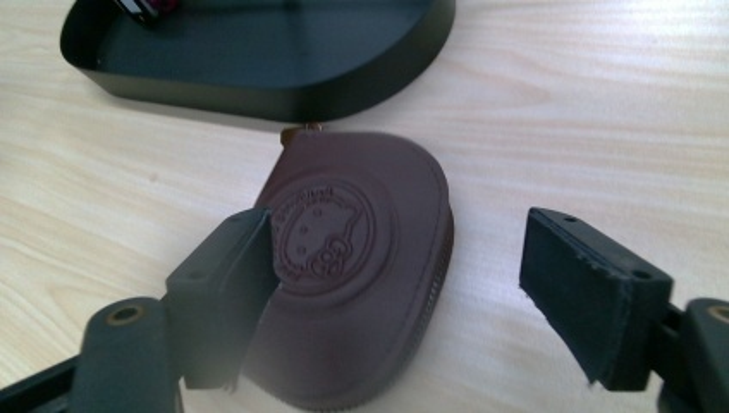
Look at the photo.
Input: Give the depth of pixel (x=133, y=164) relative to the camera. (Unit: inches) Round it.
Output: ~9in
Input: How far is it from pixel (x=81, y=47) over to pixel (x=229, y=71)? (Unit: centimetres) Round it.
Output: ~14cm
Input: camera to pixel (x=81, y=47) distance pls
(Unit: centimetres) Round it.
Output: ~29cm
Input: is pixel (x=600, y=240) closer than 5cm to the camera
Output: No
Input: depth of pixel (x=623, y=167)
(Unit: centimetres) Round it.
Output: ~15cm
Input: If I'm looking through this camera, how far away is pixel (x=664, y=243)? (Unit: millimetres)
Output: ~137mm
